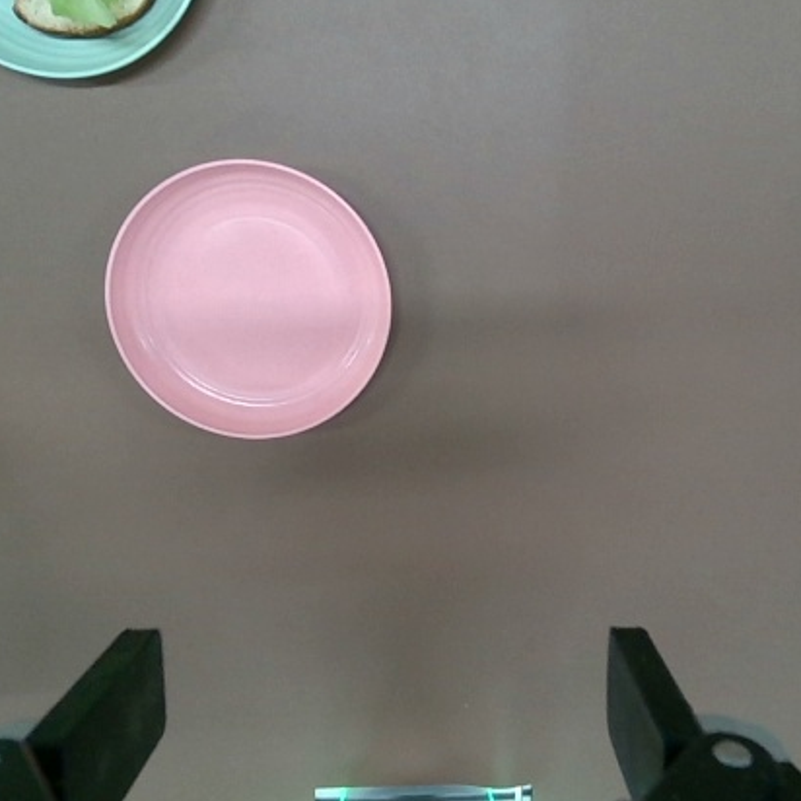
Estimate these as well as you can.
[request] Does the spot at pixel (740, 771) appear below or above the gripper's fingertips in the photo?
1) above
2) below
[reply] 2
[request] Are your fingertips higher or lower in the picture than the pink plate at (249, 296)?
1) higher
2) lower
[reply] 2
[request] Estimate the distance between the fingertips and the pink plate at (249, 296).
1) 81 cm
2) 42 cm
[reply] 2
